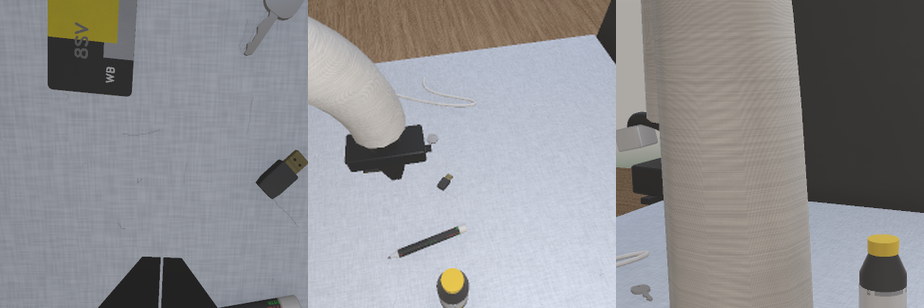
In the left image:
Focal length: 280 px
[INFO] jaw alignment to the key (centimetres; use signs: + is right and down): (7, -12)
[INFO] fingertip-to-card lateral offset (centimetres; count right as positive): -5
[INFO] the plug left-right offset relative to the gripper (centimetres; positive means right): 8
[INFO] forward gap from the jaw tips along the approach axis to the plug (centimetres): 8
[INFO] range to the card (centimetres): 18
